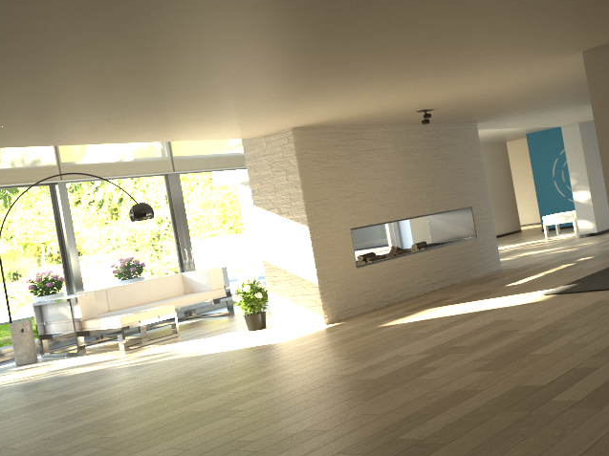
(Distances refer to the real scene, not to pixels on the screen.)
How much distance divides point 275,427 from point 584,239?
10770 mm

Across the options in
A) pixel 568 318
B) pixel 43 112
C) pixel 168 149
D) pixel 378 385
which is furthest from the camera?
pixel 168 149

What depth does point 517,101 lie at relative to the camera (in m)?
9.30

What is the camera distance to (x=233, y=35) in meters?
4.16

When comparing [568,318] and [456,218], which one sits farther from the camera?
[456,218]

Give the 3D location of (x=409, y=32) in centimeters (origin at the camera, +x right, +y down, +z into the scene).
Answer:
(59, -110, 473)

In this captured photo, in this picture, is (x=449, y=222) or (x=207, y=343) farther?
(x=449, y=222)

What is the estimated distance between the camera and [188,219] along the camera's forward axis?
41.2 ft

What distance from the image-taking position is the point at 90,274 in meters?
11.2

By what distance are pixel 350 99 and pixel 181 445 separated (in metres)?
3.63

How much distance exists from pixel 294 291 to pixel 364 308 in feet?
2.65

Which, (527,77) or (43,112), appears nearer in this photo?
(43,112)

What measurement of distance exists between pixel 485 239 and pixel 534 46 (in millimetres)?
5226

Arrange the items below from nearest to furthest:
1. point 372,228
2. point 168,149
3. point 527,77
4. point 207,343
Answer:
point 527,77 < point 207,343 < point 168,149 < point 372,228

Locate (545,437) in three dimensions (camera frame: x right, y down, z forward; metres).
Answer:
(0.94, 0.82, 3.29)

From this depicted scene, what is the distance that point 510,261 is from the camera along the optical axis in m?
12.1

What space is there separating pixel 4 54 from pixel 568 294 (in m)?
5.25

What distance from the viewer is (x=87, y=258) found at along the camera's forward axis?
11.2 m

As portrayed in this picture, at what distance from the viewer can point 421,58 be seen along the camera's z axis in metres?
5.64

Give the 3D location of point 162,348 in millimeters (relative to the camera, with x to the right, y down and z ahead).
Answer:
(-1454, 1232, 8764)

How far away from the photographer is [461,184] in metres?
10.6

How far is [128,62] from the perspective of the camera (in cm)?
437

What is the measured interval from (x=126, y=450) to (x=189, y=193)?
8.46 m
